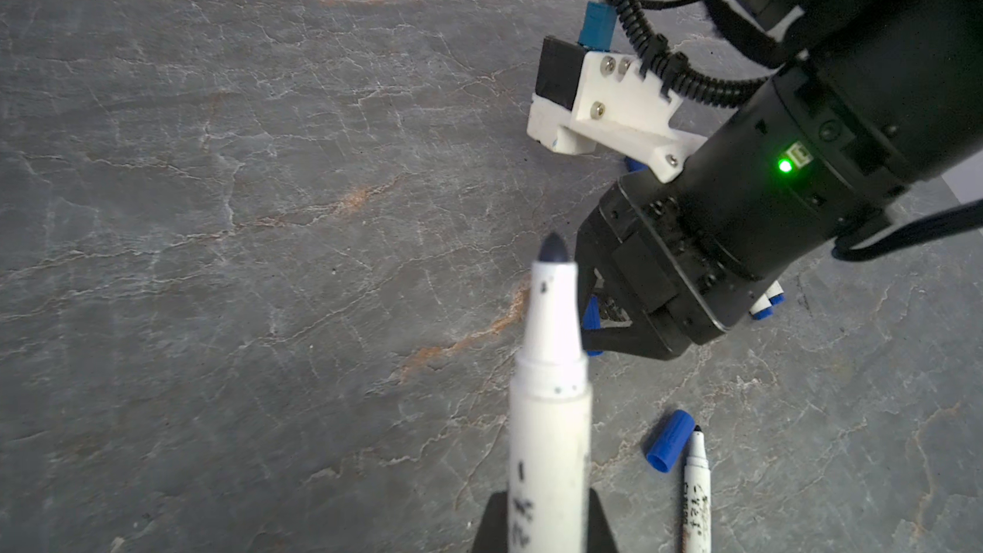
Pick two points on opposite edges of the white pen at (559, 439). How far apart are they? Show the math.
Physical span ≈ 1.3 cm
Edges: (509, 438), (589, 441)
Span in pixels = √((589 - 509)² + (441 - 438)²) = 80 px
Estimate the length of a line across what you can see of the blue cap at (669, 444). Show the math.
Physical span ≈ 3.5 cm
Edges: (655, 468), (689, 414)
Span in pixels = √((689 - 655)² + (468 - 414)²) = 64 px
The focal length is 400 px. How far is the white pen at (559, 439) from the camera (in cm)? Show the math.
Distance = focal length · physical span / span in pixels = 400 · 1.3 / 80 = 6.5 cm
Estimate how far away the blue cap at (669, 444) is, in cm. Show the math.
Distance = focal length · physical span / span in pixels = 400 · 3.5 / 64 = 21.9 cm
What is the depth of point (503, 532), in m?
0.072
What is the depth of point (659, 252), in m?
0.147
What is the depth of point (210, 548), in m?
0.157
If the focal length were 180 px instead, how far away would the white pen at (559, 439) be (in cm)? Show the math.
Distance = focal length · physical span / span in pixels = 180 · 1.3 / 80 = 2.9 cm
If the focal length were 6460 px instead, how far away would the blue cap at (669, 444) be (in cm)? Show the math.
Distance = focal length · physical span / span in pixels = 6460 · 3.5 / 64 = 353.3 cm
